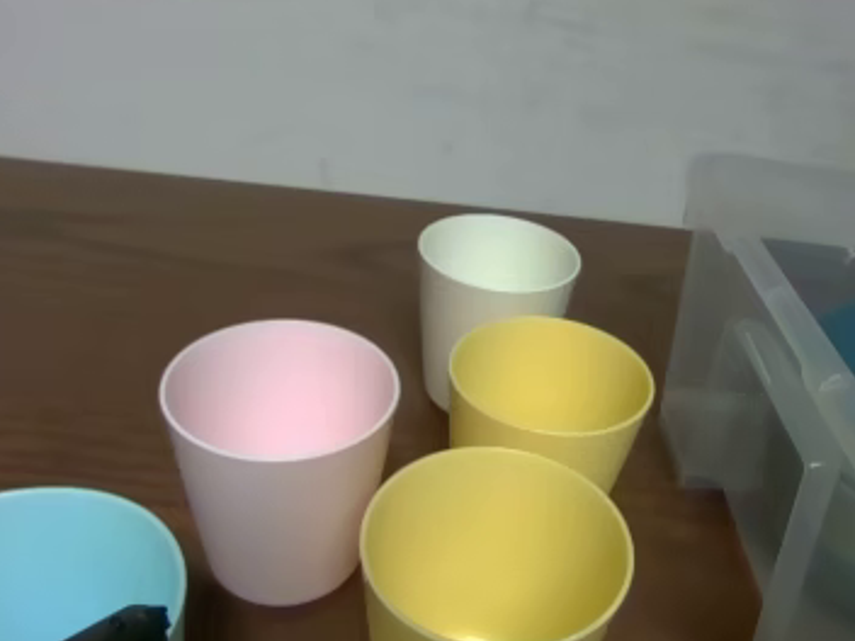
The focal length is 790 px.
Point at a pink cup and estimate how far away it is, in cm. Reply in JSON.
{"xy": [278, 394], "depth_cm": 29.5}
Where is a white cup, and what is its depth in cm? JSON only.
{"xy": [499, 263], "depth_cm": 39.0}
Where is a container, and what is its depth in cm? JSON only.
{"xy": [812, 239], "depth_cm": 38.7}
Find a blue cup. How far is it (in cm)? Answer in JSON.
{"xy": [13, 566], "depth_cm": 20.8}
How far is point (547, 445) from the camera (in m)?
0.26
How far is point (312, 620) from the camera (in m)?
0.28
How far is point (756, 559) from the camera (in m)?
0.34
